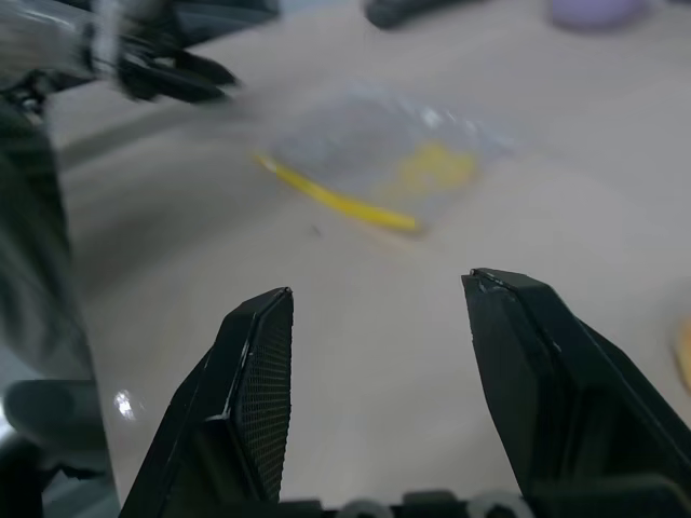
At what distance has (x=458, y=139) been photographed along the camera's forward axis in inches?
15.29

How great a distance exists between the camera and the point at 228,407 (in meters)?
0.061

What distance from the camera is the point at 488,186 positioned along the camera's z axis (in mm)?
339

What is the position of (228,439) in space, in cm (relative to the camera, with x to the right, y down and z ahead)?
(-1.6, 2.6, 6.1)

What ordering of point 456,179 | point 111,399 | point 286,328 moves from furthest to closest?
point 456,179, point 111,399, point 286,328

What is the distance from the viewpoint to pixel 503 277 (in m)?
0.083

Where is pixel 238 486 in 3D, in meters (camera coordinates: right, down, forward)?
(-0.016, 0.035, 0.064)

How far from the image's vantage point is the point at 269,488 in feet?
0.233

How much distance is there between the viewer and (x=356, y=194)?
0.361 m

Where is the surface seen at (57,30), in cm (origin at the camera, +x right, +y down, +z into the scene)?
(-26.9, -21.7, 39.8)

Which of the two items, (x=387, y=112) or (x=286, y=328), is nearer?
(x=286, y=328)

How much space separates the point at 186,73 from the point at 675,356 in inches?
17.85

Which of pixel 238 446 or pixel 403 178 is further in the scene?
pixel 403 178

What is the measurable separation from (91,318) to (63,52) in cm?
27.5

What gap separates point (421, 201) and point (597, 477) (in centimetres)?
29.0

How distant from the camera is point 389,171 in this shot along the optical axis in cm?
37.5

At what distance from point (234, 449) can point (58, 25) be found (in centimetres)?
48.6

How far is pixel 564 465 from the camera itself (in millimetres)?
65

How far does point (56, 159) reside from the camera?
558mm

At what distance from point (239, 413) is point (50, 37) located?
1.600 feet

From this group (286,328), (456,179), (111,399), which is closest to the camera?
(286,328)

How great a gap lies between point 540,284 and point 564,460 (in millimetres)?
29
